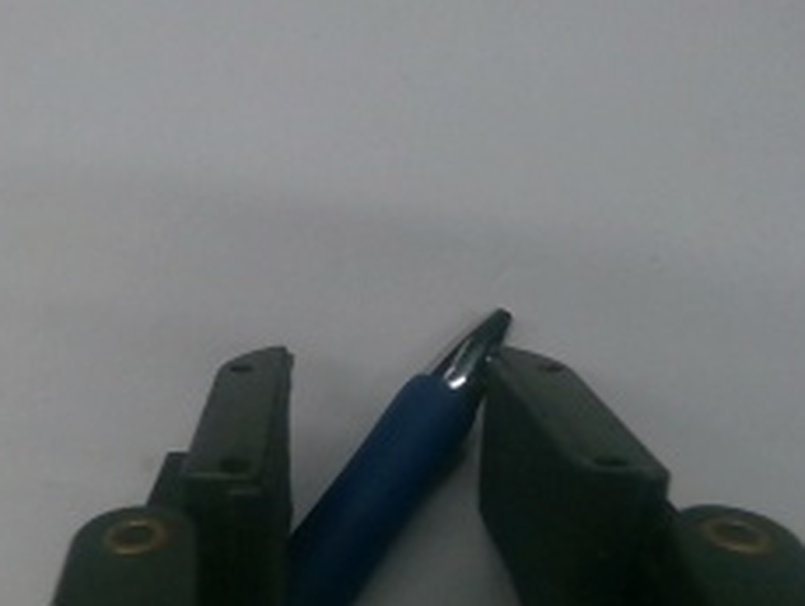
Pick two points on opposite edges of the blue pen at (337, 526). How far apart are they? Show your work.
Real size ~ 1.1 cm
Edges: (313, 510), (380, 555)
Apparent size = sqrt((380 - 313)**2 + (555 - 510)**2) = 81 px
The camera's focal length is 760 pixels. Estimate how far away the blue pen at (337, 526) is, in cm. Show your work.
Distance = focal length * real size / apparent size = 760 * 1.1 / 81 = 10.3 cm
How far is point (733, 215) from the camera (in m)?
0.12
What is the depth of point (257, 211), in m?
0.12
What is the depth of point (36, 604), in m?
0.10
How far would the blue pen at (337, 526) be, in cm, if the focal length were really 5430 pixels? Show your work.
Distance = focal length * real size / apparent size = 5430 * 1.1 / 81 = 73.7 cm
